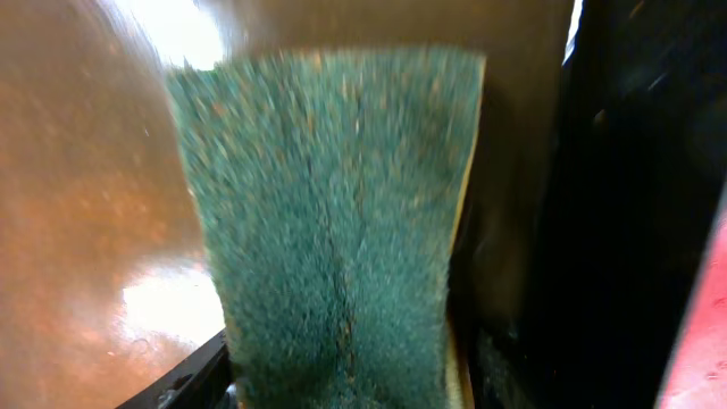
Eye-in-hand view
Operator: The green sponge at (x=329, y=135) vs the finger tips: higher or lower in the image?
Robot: In the image, the green sponge at (x=329, y=135) appears higher than the finger tips.
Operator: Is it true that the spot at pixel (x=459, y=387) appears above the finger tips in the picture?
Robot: No.
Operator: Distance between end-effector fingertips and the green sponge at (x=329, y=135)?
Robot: Distance is 5.4 cm.
